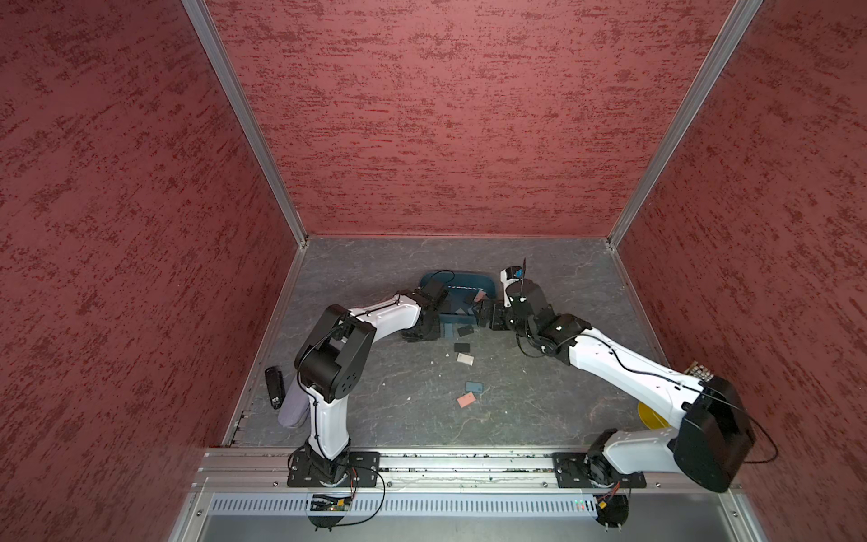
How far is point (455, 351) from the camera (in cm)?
94.3
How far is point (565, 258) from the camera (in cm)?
118.6
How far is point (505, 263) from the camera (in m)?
1.16
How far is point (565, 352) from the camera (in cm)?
57.1
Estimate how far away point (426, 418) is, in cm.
83.2
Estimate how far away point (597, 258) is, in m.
1.18
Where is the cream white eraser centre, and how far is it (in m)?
(464, 357), 0.927 m
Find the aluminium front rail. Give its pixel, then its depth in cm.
(403, 472), 76.8 cm
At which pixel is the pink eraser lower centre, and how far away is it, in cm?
(468, 399), 85.4 cm
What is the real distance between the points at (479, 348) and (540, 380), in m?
0.19
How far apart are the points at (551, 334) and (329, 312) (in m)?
0.39
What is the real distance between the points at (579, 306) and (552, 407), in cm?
35.2
